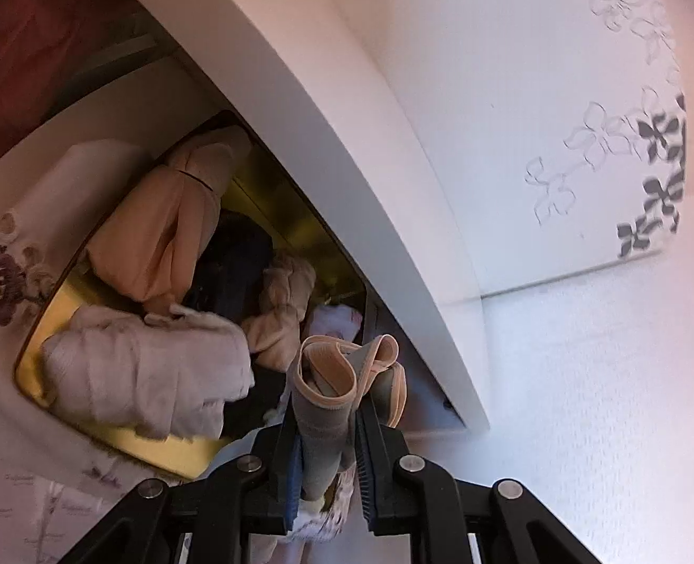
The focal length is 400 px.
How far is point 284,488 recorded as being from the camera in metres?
0.065

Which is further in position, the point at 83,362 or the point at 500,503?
the point at 83,362

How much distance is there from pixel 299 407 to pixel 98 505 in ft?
0.735

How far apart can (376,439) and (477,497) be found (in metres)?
0.030

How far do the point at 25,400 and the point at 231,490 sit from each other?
0.672 feet

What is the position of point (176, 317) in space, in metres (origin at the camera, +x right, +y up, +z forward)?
(-0.114, -0.022, 0.224)

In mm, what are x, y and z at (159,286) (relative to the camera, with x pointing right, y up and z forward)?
(-132, -1, 232)

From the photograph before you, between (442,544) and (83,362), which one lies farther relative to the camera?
(83,362)

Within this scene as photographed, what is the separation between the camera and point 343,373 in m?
0.095

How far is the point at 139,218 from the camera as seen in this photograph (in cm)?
21.9

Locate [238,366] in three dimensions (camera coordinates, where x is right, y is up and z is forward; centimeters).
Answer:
(-7.1, -5.5, 22.6)

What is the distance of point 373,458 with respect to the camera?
7.6 centimetres

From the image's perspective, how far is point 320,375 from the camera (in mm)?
97

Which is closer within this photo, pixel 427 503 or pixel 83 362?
pixel 427 503

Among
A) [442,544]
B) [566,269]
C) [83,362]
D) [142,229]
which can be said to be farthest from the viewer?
[566,269]

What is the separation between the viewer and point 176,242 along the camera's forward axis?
245 mm

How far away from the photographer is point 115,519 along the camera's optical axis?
0.047m

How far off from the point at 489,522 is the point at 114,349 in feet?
0.642

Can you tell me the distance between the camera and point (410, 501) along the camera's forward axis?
0.211 feet

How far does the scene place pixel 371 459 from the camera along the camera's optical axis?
7.6cm

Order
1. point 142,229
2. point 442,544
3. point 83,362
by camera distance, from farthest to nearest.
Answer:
point 142,229 > point 83,362 > point 442,544

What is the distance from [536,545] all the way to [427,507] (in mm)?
25
